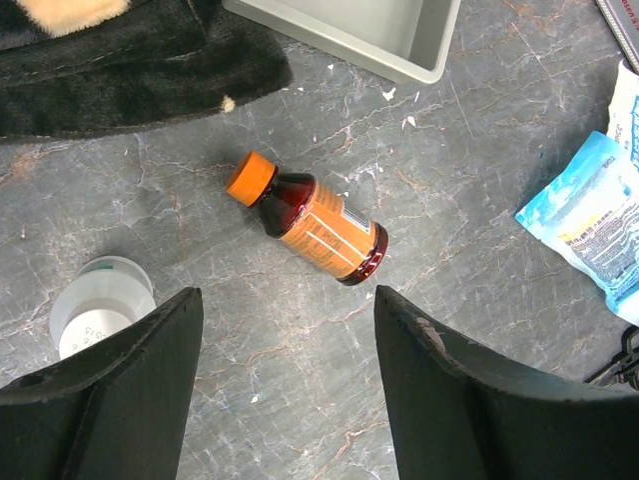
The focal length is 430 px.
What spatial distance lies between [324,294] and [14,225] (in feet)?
0.631

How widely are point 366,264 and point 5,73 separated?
0.703 feet

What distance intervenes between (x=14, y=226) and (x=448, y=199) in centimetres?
28.5

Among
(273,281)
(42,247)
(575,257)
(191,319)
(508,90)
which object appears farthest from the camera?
(575,257)

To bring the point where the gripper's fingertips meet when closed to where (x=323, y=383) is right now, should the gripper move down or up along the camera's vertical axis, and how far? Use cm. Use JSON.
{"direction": "down", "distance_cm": 8.3}

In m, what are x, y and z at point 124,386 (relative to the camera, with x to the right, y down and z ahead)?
(-0.036, 0.027, 0.076)

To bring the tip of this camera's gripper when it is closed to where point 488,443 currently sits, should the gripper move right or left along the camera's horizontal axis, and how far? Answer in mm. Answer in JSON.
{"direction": "right", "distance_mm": 36}

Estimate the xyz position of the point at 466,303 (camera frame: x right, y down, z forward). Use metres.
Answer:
(0.115, 0.050, 0.347)

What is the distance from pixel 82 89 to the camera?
22.5 centimetres

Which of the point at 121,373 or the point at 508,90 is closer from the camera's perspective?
the point at 121,373

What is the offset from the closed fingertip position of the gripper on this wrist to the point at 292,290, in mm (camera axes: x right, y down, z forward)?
(-7, 15, 142)

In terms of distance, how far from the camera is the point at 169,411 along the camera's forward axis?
0.105 meters

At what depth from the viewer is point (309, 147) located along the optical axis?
0.935ft

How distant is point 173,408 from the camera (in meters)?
0.107

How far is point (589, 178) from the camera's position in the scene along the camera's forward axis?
348 mm

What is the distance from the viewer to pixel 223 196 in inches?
10.51

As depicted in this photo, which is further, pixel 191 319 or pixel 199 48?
pixel 199 48

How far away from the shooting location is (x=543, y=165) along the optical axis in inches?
14.26

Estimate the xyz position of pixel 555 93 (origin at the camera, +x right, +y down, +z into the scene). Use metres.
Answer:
(0.190, -0.118, 0.359)

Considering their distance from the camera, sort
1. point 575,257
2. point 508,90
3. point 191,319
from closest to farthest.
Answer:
point 191,319 → point 508,90 → point 575,257

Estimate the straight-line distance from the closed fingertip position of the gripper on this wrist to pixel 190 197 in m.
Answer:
0.138

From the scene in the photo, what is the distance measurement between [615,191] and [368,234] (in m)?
0.227

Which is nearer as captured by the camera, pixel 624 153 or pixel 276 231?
pixel 276 231

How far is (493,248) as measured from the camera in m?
0.351

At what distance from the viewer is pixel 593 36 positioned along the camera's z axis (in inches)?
14.50

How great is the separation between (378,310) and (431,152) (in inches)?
8.21

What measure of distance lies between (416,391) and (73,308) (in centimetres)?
14.0
